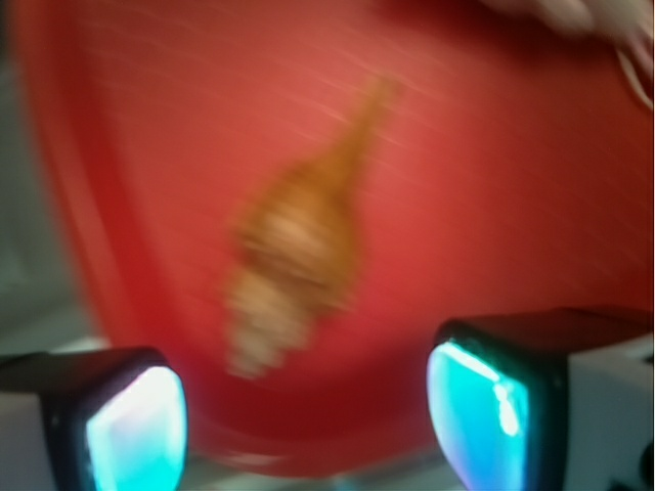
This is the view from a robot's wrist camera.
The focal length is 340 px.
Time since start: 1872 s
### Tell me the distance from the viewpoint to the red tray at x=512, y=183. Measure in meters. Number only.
0.102

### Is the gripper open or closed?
The gripper is open.

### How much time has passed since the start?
1872 s

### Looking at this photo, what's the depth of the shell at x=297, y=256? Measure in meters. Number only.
0.075

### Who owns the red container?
Can't tell from the photo

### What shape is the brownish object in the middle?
Bulbous, tapering to a narrow end

